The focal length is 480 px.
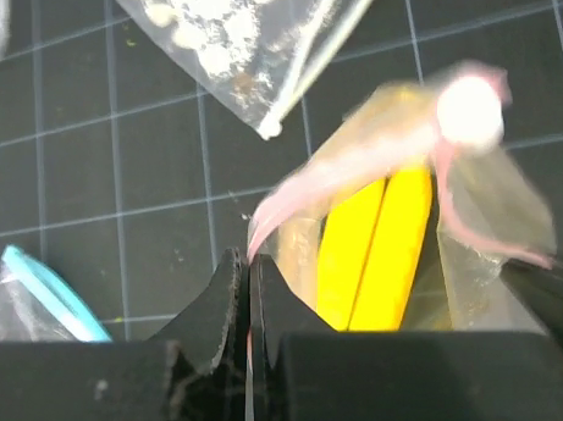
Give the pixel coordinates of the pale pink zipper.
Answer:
(338,173)

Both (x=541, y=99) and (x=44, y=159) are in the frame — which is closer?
(x=541, y=99)

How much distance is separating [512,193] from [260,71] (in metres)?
0.242

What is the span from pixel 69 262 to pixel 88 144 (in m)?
0.130

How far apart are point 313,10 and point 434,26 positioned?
10.9 cm

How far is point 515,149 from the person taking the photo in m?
0.385

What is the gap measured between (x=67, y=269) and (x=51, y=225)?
54 millimetres

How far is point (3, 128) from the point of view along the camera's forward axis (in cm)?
55.4

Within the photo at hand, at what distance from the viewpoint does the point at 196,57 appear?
1.556 ft

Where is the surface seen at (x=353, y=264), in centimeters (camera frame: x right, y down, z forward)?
(5.5, 4.1, 37.0)

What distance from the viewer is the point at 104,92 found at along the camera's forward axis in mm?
513

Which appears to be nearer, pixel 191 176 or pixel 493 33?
pixel 493 33

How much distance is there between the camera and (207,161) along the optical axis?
46.7 centimetres

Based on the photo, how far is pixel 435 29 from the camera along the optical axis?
0.413 m

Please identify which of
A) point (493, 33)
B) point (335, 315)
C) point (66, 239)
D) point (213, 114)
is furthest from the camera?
point (66, 239)

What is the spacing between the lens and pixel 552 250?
366 mm

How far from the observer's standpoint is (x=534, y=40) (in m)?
0.388

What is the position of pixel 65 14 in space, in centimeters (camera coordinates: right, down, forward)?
(-25.1, -22.9, 54.1)
